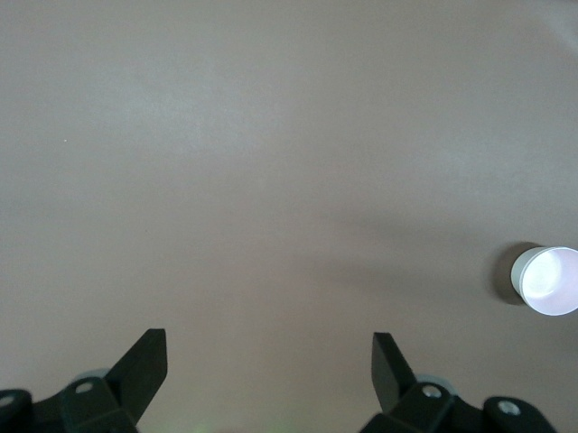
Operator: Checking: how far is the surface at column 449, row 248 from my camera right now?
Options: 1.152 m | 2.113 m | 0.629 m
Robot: 0.629 m
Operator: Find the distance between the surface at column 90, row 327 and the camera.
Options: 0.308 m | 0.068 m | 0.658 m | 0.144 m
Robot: 0.658 m
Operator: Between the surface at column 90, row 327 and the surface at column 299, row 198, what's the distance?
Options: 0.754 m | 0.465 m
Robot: 0.465 m
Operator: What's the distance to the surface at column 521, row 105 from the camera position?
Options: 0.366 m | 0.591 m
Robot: 0.591 m
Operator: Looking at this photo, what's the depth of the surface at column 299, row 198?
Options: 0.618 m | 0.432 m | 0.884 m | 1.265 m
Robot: 0.618 m
